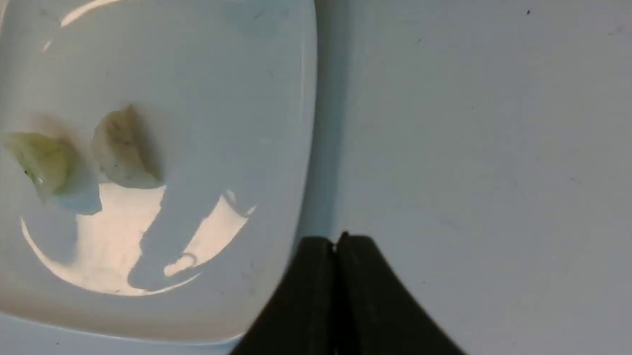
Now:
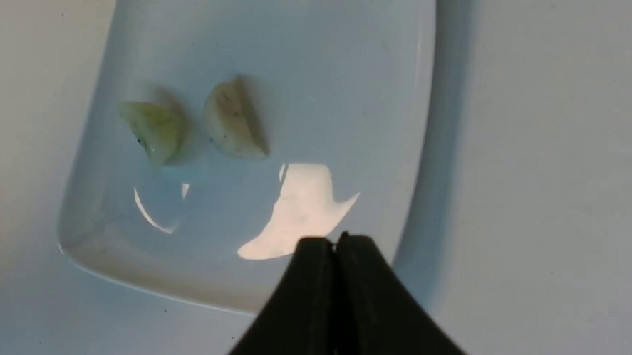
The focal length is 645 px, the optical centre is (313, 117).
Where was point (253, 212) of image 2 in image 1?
[145, 239]
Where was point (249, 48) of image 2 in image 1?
[140, 77]
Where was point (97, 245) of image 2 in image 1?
out of view
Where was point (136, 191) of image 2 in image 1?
[23, 223]
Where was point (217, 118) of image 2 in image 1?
[107, 147]
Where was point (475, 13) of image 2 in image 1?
[353, 45]
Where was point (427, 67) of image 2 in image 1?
[309, 96]
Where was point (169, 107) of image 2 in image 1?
[58, 137]
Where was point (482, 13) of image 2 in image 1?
[359, 45]
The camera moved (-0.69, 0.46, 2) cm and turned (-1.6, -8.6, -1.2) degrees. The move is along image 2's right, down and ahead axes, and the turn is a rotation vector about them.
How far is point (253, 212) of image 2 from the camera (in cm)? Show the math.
Same point in image 1: (145, 239)
Lens distortion: small
With the camera's turn undone = (145, 239) rotated by (1.6, 8.6, 1.2) degrees = (244, 215)
Parallax in x = 244 - 253 = -9 px, too small to triangulate
Depth by eye: about 38.7 cm
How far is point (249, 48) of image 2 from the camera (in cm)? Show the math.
Same point in image 1: (140, 77)
Lens distortion: small
With the camera's turn undone = (140, 77) rotated by (1.6, 8.6, 1.2) degrees = (241, 58)
Parallax in y = 58 - 48 = 10 px
Pixels from centre = 58 - 117 = -59 px
Depth = (focal length * move down - pixels from centre * move ahead) / parallax = (645 * 0.46 - (-59) * 2) / 10 = (296.7 - (-118)) / 10 = 414.7 / 10 = 41.5 cm
